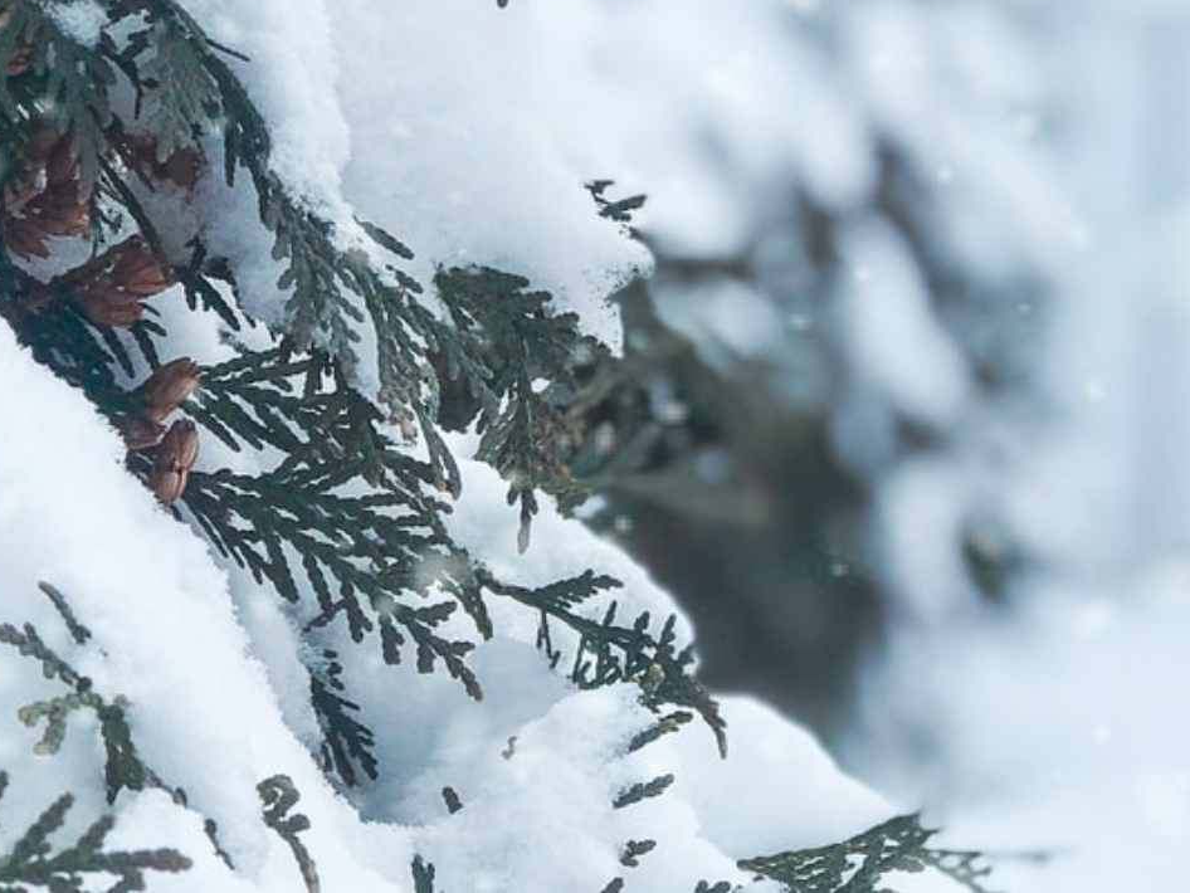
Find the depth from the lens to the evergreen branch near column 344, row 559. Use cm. about 45 cm
